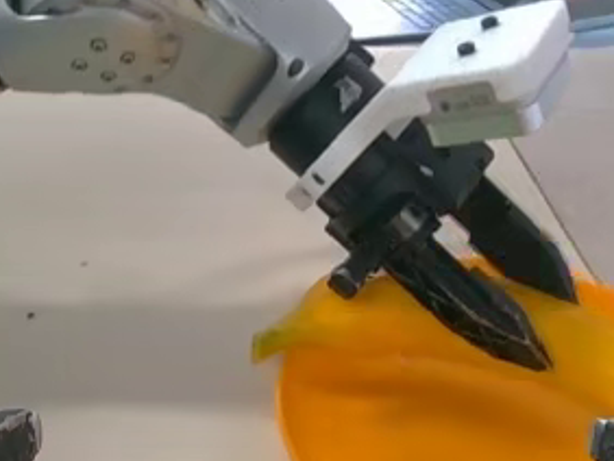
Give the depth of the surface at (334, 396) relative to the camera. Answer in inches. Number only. 13.7
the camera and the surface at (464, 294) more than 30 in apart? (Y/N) N
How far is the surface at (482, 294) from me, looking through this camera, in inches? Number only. 13.2
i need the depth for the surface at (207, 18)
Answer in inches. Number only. 12.1
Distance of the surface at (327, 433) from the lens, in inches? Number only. 13.2
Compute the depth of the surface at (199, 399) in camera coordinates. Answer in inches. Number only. 14.1
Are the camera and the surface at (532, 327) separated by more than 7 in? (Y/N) Y
